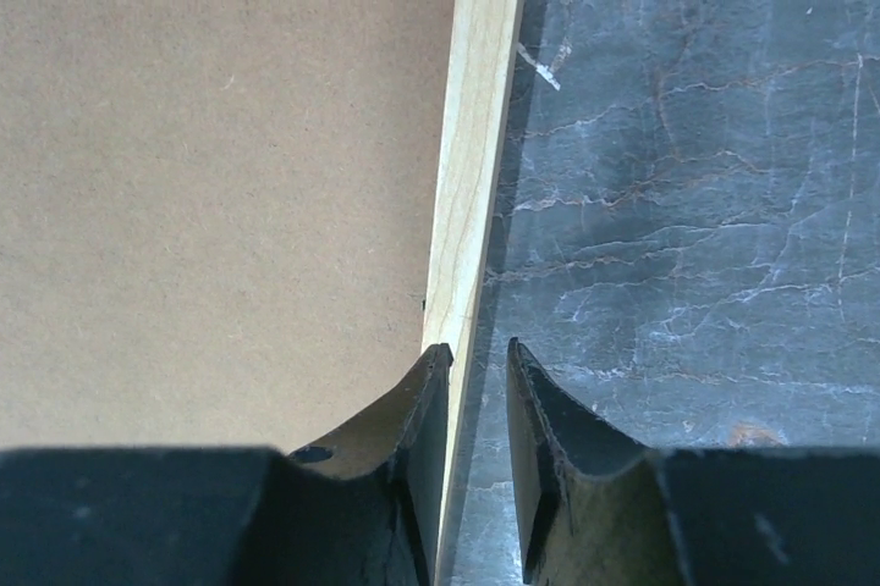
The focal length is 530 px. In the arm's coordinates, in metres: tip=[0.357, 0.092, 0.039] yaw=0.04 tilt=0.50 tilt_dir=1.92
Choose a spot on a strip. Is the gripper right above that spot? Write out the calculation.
Strip: at (476, 76)
Going straight down, the gripper lands at: (492, 307)
Error right in the picture ≈ -0.004 m
Error up in the picture ≈ 0.072 m
Picture right, in the arm's axes = (cos(yaw), sin(yaw)) = (cos(0.04), sin(0.04)) = (0.999, 0.040)
Picture up, in the arm's axes = (-sin(yaw), cos(yaw)) = (-0.040, 0.999)
Move = error right × picture right + error up × picture up = -0.004 × (0.999, 0.040) + 0.072 × (-0.040, 0.999) = (-0.007, 0.072) m
New position = tip + move = (0.357, 0.092) + (-0.007, 0.072) = (0.350, 0.164) m
Distance to move = √((-0.007)² + 0.072²) = 0.072 m
Lined up (within 0.02 m)? 0.072 ≥ 0.02, so no
